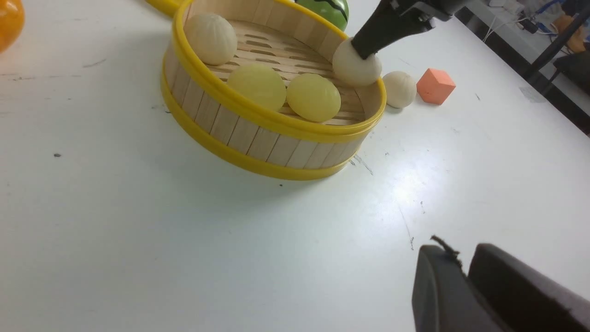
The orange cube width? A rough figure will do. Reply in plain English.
I'd put it at 48 mm.
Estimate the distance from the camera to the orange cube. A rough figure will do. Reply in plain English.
Somewhere near 594 mm.
